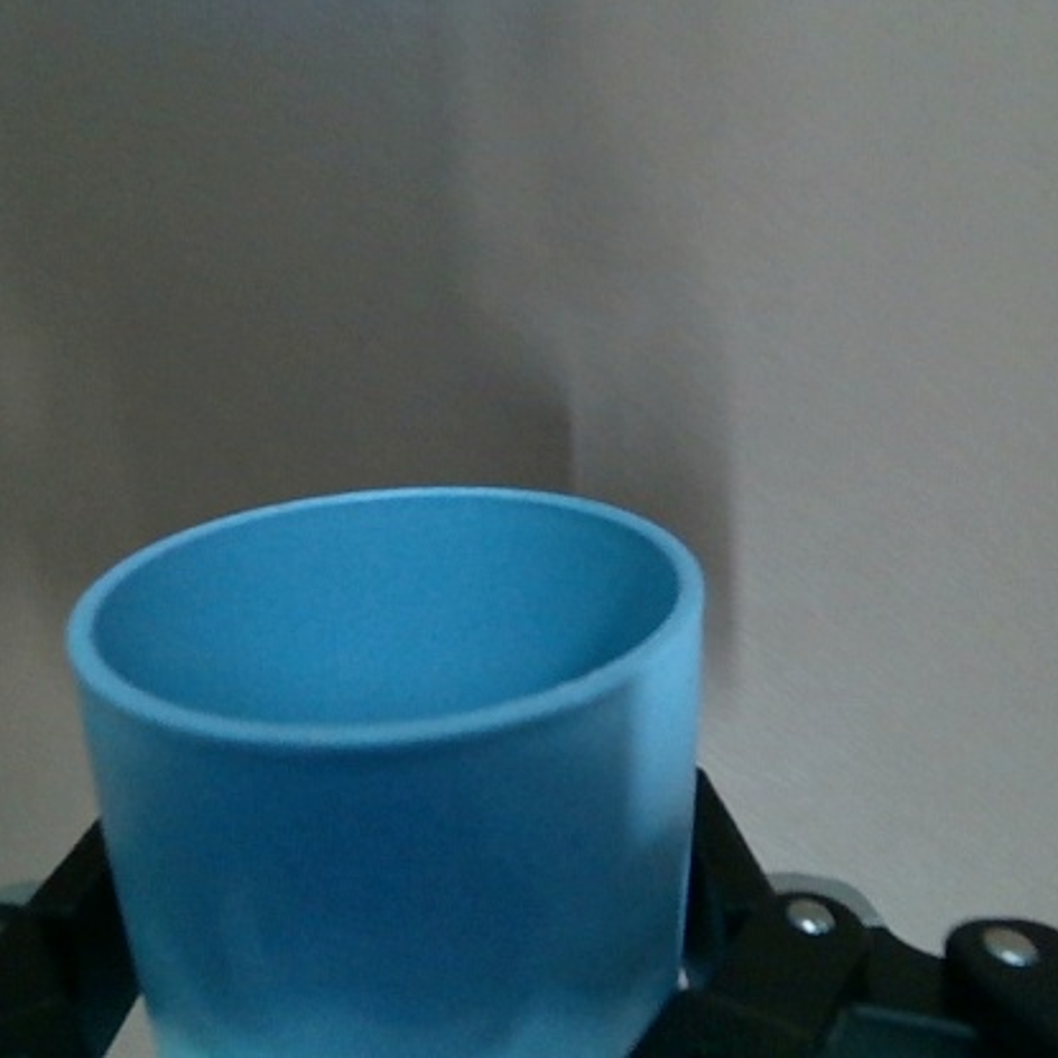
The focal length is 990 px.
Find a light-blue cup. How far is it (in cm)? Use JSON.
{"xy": [434, 829], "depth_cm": 9.9}
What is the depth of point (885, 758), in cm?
18.8
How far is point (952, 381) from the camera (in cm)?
18.1
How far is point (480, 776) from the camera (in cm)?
9.9
